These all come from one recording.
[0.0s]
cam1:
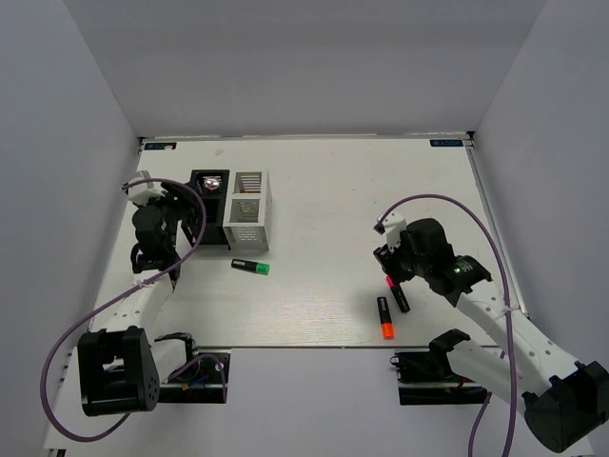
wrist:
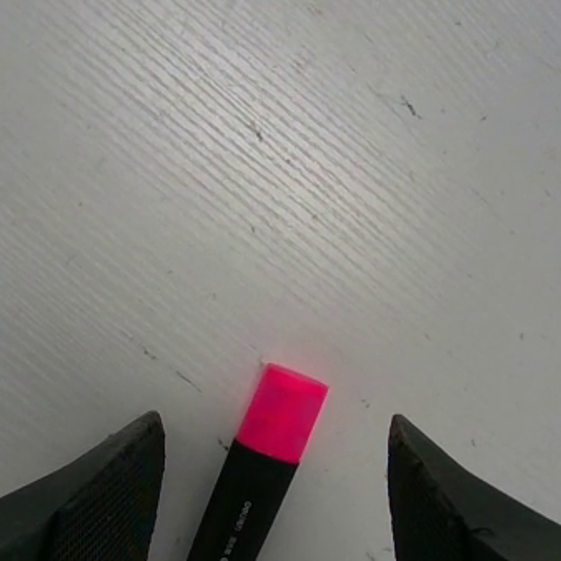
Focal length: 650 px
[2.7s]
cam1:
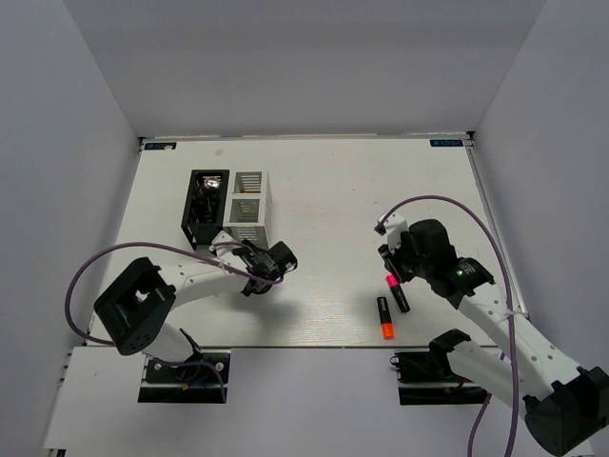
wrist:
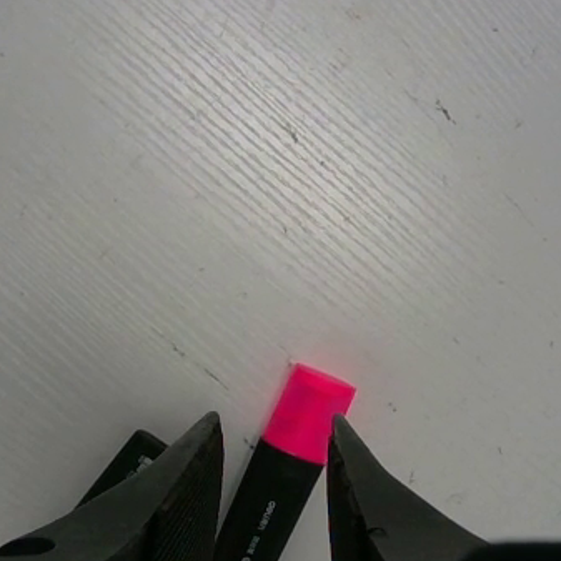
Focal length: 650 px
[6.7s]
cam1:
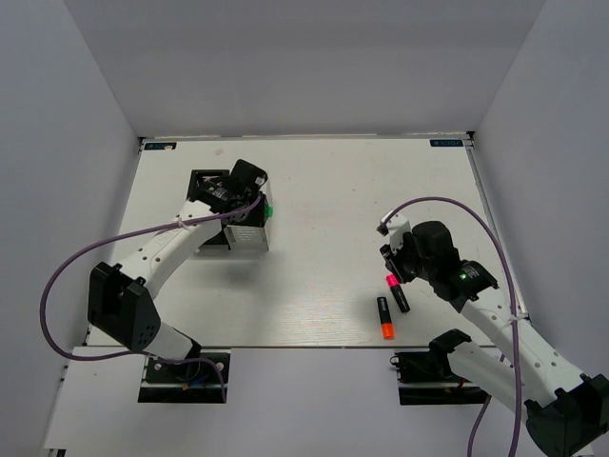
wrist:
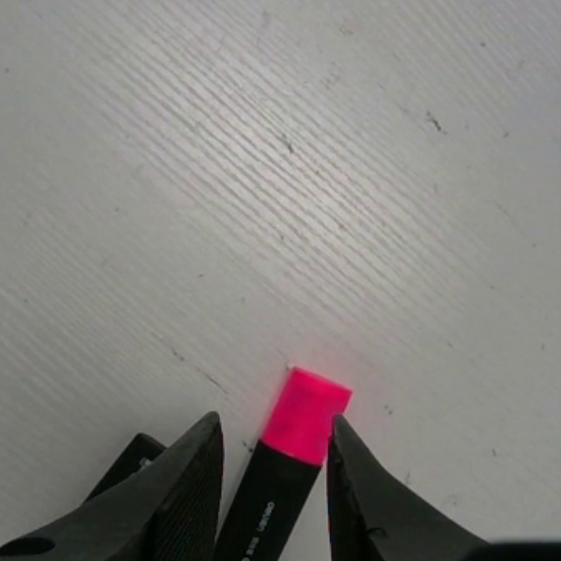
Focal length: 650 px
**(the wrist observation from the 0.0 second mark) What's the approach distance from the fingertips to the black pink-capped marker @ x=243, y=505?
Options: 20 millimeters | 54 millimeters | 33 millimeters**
33 millimeters

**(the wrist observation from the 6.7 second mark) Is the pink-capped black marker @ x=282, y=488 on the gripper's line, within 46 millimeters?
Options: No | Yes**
No

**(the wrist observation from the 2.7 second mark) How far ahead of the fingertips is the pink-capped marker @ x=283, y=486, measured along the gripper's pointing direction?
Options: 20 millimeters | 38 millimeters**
38 millimeters

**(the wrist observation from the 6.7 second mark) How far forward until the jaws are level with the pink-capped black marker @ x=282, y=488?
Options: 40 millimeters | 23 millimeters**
40 millimeters

